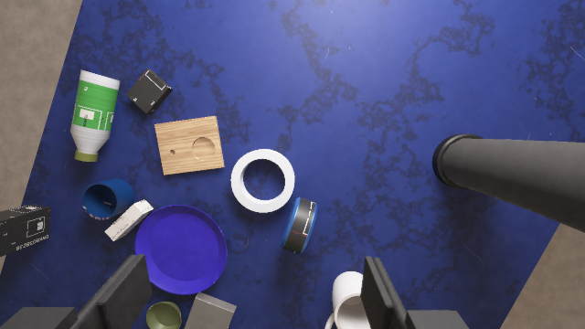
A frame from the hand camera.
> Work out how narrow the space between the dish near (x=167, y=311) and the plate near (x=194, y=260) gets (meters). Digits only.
0.019
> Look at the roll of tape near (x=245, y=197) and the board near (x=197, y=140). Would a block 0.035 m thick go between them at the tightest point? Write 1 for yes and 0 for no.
0
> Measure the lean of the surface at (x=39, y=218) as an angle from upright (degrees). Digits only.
0
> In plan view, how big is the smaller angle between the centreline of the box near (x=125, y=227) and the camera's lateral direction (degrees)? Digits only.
42
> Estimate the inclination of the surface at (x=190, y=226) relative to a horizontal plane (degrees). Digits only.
0
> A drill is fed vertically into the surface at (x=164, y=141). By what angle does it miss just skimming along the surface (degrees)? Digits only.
90
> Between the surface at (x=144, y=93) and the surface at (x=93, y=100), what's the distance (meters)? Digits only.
0.072
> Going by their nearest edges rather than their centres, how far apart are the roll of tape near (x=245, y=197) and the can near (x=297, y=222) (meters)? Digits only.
0.010
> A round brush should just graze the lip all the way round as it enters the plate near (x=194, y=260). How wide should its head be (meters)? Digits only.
0.163
